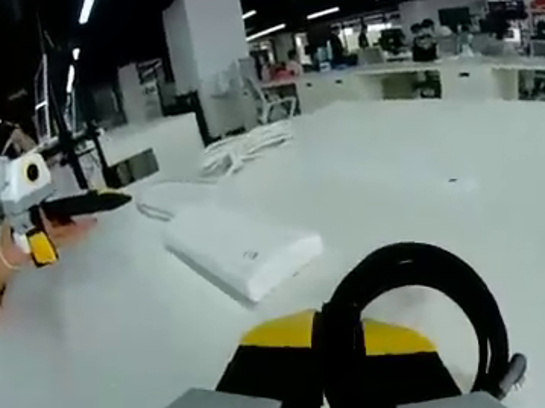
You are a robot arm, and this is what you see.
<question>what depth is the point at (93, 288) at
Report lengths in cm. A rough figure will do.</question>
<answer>Approx. 35 cm.</answer>
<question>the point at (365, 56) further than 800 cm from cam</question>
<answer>Nope.</answer>
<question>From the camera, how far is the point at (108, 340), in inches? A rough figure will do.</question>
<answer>Approx. 10 in.</answer>
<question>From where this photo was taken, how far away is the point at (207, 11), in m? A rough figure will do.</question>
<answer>Approx. 4.36 m.</answer>
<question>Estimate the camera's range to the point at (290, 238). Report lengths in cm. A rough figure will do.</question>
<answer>Approx. 28 cm.</answer>
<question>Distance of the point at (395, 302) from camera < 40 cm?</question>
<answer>Yep.</answer>
